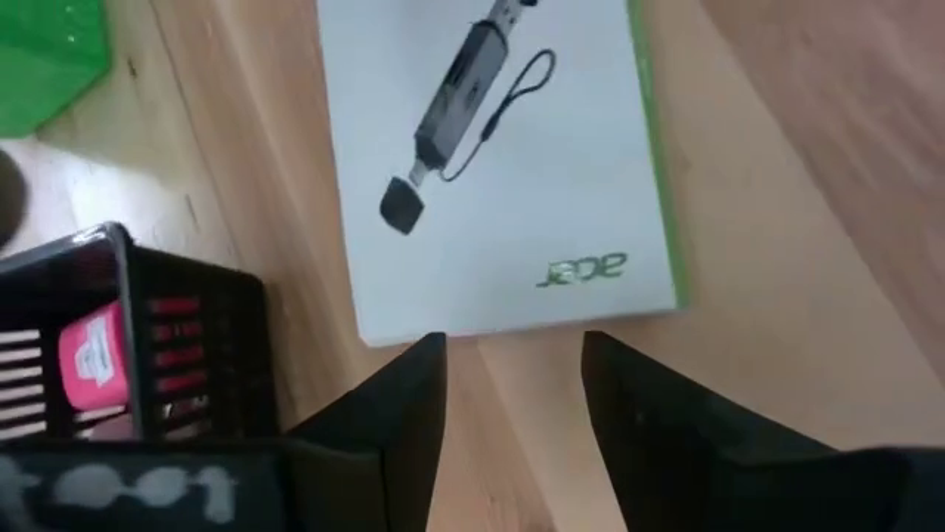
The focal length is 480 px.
<question>If the camera swivels sideways, in which direction, left or right, is the green basket seen at column 53, row 36 lost before it is ever centred?</question>
<answer>Right</answer>
<question>Suppose the green basket seen at column 53, row 36 gets flicked horizontally so it crosses the whole picture before leaving. Does it go left or right?</question>
<answer>Right</answer>
<question>Suppose the image were accidentally flipped top-to-bottom. On which side of centre would the black basket seen at column 192, row 297 then be, right or left?</question>
<answer>Left</answer>
